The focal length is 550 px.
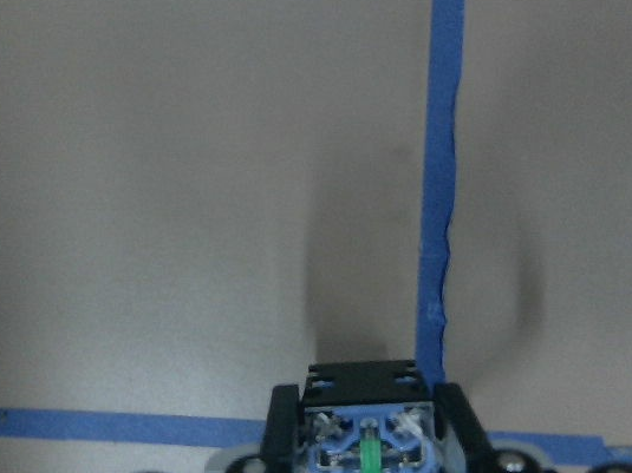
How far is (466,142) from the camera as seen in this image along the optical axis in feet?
0.538

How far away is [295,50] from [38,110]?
8.4cm

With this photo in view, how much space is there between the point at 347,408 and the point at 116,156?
0.104 metres

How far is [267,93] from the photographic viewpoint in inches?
6.58

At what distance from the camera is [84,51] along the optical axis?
17.0cm

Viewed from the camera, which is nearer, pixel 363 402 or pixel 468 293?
pixel 363 402

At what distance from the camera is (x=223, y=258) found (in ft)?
0.567

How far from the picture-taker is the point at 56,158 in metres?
0.174

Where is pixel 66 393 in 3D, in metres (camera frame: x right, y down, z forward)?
(-0.081, 0.051, 0.180)

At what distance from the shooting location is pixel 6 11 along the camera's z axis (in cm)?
17.1

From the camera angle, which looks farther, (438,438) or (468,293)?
(468,293)

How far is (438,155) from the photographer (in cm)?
16.5

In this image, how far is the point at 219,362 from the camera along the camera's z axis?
6.92 inches

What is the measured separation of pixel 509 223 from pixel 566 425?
65 millimetres

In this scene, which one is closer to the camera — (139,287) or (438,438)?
(438,438)

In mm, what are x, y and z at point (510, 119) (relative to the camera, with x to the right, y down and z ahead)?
(58, -35, 163)

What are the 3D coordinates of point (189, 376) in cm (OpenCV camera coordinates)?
(-4.0, 4.5, 17.7)

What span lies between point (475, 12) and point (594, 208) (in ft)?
0.225

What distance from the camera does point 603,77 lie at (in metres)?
0.160

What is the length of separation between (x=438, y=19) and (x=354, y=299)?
8.8 centimetres

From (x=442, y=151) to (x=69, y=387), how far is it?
0.141m
